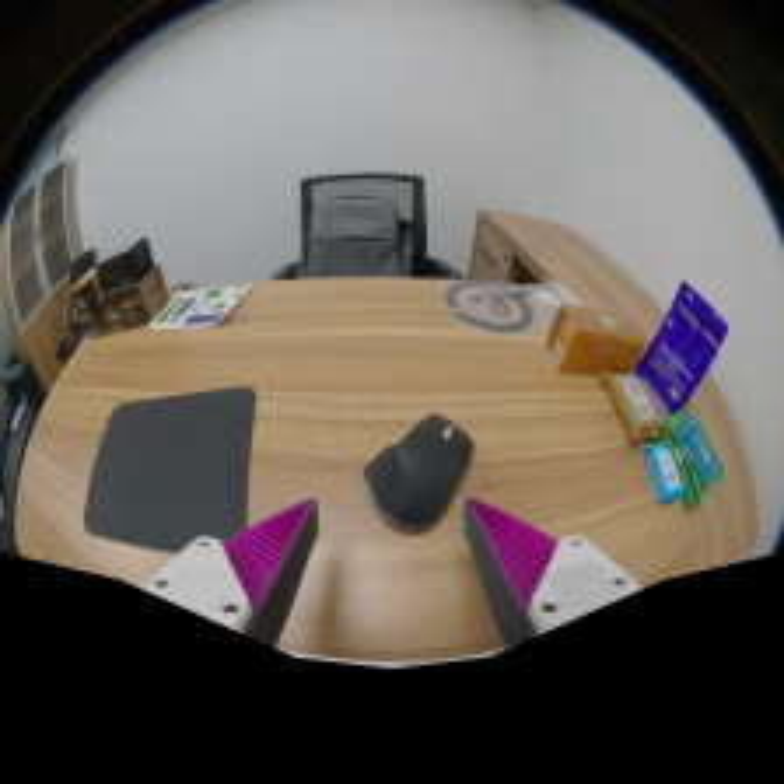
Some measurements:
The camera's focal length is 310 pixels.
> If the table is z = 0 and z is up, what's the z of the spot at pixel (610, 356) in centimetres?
4.0
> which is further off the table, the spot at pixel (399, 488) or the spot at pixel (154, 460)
spot at pixel (399, 488)
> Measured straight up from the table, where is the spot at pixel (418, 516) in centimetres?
2.5
